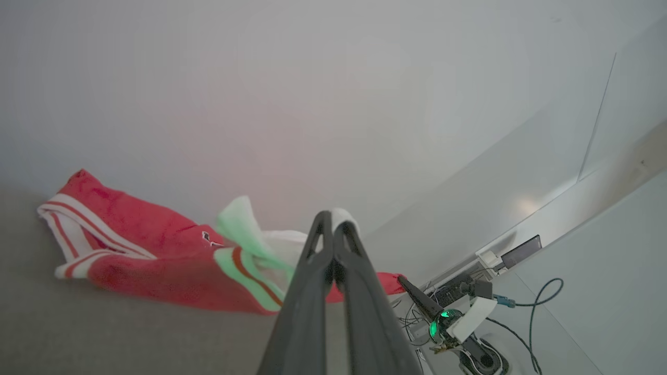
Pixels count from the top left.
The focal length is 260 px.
What is the depth value of point (46,276)? Report lengths in cm.
20.9 cm

